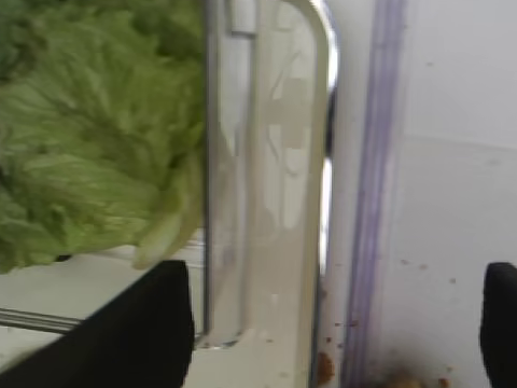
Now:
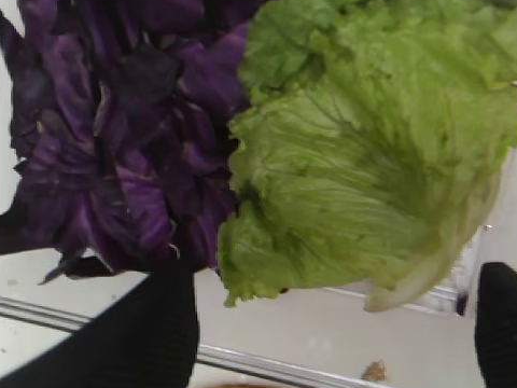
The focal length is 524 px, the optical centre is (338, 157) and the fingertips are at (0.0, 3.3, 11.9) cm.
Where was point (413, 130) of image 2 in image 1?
[103, 103]
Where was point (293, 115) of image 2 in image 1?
[16, 100]
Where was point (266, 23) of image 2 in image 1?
out of view
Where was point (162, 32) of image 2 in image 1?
out of view
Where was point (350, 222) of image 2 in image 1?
[97, 191]
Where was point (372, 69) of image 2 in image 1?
[61, 54]
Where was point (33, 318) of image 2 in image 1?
out of view
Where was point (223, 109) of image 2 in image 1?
out of view
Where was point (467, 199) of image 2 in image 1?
[187, 162]
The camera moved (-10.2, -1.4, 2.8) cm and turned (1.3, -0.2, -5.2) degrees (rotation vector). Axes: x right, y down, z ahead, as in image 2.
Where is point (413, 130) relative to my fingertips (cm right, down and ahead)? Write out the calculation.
Match in image 1: (103, 103)
Lens distortion: small
Corrected for the turn = (103, 103) rotated by (-1.3, 0.2, 5.2) degrees = (111, 94)
Disparity in x = 111 - 413 = -302 px
Pixels from centre = 111 - 338 = -227 px
Depth = (focal length * move right - pixels from centre * move ahead) / disparity = (524 * (-10.2) - (-227) * 2.8) / (-302) = (-5344.8 - (-635.6)) / (-302) = -4709.2 / (-302) = 15.6 cm
Right of the camera = (x - centre x) * depth / focal length = (413 - 338) * 15.6 / 524 = 2.2 cm
Down from the camera = (y - centre y) * depth / focal length = (130 - 157) * 15.6 / 524 = -0.8 cm
Offset = (right, down, depth) - fingertips = (2.2, -0.8, 15.6) - (0.0, 3.3, 11.9) = (2.2, -4.1, 3.7) cm
Between the fingers? no
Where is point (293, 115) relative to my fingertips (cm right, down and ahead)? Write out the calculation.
Match in image 1: (16, 100)
Lens distortion: small
Corrected for the turn = (16, 100) rotated by (-1.3, 0.2, 5.2) degrees = (25, 83)
Disparity in x = 25 - 293 = -268 px
Pixels from centre = 25 - 338 = -313 px
Depth = (focal length * move right - pixels from centre * move ahead) / disparity = (524 * (-10.2) - (-313) * 2.8) / (-268) = (-5344.8 - (-876.4)) / (-268) = -4468.4 / (-268) = 16.7 cm
Right of the camera = (x - centre x) * depth / focal length = (293 - 338) * 16.7 / 524 = -1.4 cm
Down from the camera = (y - centre y) * depth / focal length = (115 - 157) * 16.7 / 524 = -1.3 cm
Offset = (right, down, depth) - fingertips = (-1.4, -1.3, 16.7) - (0.0, 3.3, 11.9) = (-1.4, -4.6, 4.8) cm
Between the fingers? no
